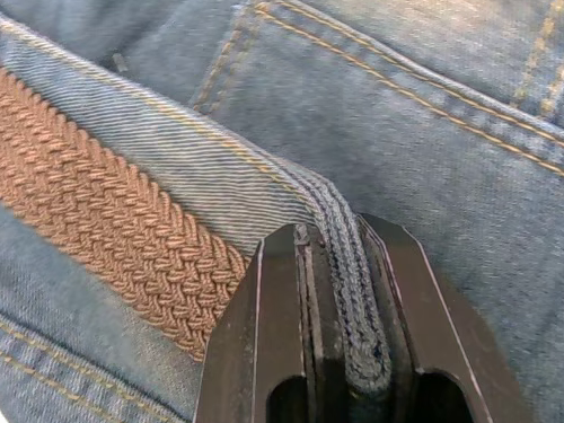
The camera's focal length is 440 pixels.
Is the point at <538, 253> nearer than 0.06 metres to the camera or not?
no
Kindly provide the distance between the point at <206, 88> and the braided belt near <98, 223>. Report lengths in metres.
0.047 metres
Tell me how far it is between the point at <15, 353> and the point at <538, 253>. Report lengths in metres.
0.127 metres
